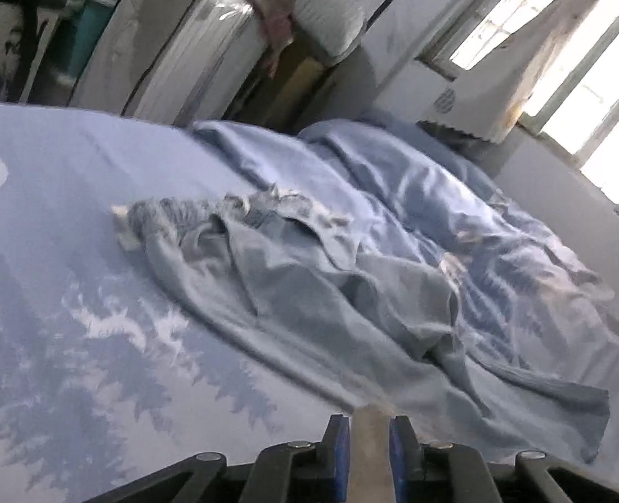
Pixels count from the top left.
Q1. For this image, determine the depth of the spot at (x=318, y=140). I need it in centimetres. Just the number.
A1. 109.1

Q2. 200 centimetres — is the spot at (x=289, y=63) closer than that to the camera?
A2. Yes.

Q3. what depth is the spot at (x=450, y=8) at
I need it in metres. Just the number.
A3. 1.341

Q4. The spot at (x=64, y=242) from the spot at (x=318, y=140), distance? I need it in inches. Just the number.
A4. 33.7

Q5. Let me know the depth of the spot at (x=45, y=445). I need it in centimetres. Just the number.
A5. 17.1

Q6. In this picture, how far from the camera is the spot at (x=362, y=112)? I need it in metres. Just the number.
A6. 1.490

